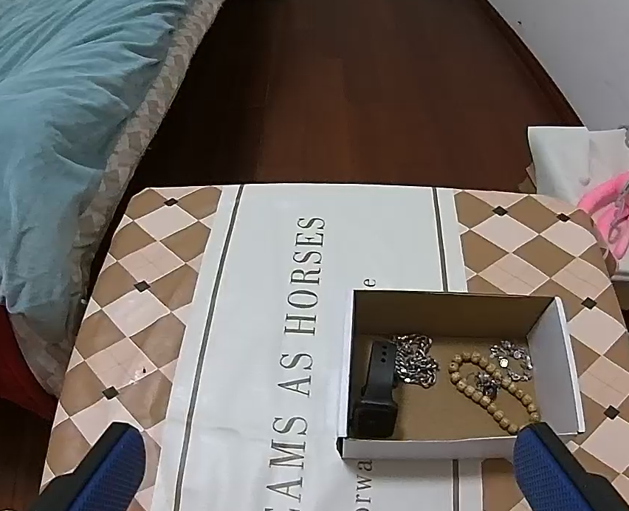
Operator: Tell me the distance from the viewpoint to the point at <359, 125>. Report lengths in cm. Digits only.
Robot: 133
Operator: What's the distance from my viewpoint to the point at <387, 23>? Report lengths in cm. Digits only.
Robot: 180
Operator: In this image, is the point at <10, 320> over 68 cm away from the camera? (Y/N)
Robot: N
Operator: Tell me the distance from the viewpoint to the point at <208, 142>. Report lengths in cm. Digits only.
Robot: 131
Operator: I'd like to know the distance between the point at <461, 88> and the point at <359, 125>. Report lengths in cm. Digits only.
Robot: 44
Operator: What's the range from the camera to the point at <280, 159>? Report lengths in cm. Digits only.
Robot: 125
